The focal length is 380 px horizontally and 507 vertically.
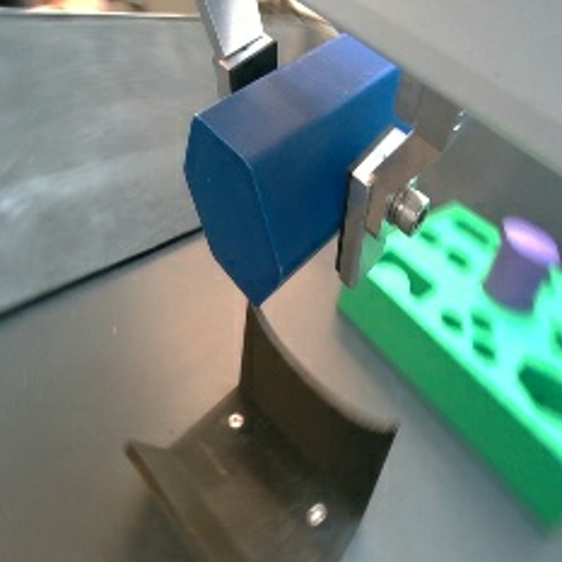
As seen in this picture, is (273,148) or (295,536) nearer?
(273,148)

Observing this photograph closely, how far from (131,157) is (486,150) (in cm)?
47.6

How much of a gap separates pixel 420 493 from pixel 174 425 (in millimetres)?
187

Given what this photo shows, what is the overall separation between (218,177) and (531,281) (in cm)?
33.7

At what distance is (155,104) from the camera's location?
442mm

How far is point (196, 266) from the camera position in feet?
1.339

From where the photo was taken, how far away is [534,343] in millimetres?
336

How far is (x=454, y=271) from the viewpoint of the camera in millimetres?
395

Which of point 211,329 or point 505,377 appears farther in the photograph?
point 211,329

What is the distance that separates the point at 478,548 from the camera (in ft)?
0.848

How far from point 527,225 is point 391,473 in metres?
0.385

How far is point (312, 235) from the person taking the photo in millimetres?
128

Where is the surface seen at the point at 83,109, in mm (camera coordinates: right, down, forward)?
(-204, -133, 387)

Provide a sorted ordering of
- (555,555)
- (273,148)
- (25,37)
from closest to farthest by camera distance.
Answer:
(273,148) < (555,555) < (25,37)

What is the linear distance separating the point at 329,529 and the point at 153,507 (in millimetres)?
114

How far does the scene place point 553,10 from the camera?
0.056 m

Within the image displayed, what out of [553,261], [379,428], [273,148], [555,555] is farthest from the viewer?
[553,261]

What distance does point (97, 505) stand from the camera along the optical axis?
9.27 inches

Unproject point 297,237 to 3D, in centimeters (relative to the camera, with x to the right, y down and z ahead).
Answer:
(0.6, -1.1, 12.4)

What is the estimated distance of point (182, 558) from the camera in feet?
0.736

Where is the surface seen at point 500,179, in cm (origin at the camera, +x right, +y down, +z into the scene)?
(31.2, -10.8, 52.8)

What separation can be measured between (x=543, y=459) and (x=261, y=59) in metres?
0.284

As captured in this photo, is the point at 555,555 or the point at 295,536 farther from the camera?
the point at 555,555
